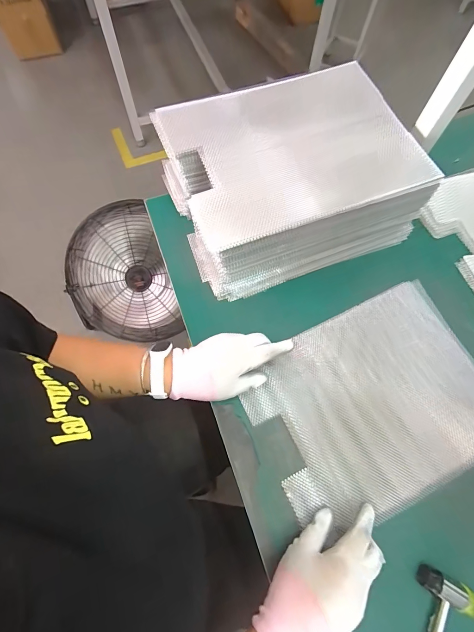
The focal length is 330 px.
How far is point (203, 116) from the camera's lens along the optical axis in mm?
461

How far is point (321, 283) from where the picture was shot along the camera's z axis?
101.1cm

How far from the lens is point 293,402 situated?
0.462 meters

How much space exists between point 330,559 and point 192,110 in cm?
58.5

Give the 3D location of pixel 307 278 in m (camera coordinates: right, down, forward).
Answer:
(0.220, -0.118, 1.018)

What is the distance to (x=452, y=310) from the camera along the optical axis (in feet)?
1.717

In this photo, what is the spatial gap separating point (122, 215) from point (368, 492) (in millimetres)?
925

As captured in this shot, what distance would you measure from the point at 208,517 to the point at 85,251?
78.8 centimetres

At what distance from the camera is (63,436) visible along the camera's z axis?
9.76 inches

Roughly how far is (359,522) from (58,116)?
2361mm

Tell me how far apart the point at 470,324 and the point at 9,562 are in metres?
0.601

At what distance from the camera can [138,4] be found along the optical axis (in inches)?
73.71

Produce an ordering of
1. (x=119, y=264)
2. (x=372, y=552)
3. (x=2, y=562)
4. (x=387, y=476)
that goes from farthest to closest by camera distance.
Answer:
(x=119, y=264)
(x=387, y=476)
(x=372, y=552)
(x=2, y=562)

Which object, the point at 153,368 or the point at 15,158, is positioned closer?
the point at 153,368

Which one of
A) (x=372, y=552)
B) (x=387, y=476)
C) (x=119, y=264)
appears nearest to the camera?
(x=372, y=552)

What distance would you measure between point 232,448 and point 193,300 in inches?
28.67

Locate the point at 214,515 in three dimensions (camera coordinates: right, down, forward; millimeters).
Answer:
(-44, 380, 623)

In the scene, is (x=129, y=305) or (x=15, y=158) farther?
(x=15, y=158)

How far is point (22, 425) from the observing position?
228mm

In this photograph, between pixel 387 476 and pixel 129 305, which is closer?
pixel 387 476

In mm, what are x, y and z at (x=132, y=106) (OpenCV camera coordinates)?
(-513, -1025, 1599)

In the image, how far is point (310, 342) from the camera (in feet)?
1.566

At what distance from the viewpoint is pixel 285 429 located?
1.441 ft
